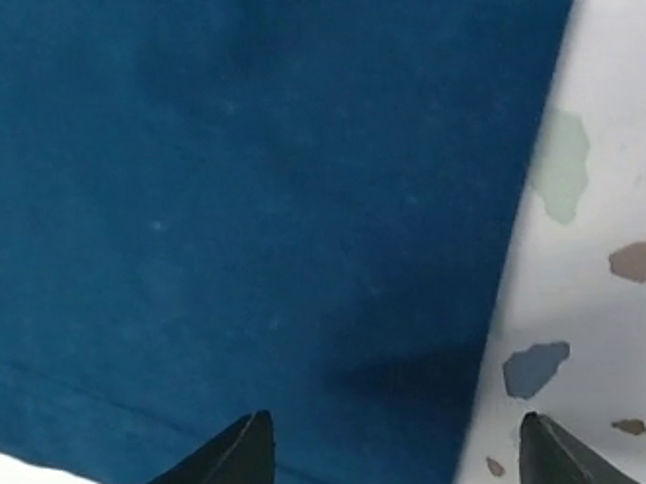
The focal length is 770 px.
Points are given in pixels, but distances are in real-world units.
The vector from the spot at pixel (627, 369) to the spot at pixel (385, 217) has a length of 53 millimetres.
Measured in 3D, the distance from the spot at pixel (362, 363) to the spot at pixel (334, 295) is 16 millimetres.
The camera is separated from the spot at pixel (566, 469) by 105 millimetres.
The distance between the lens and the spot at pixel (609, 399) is 139 millimetres.
